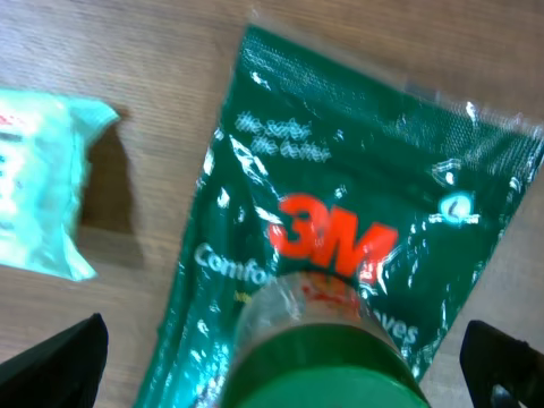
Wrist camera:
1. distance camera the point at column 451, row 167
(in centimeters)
Around 16.6 centimeters.
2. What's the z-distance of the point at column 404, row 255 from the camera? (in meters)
Around 0.170 meters.
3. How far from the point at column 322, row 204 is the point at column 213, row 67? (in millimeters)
Around 82 millimeters.
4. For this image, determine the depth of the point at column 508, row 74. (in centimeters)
Around 17.3 centimeters.
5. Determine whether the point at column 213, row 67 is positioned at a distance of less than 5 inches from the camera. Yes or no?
No.
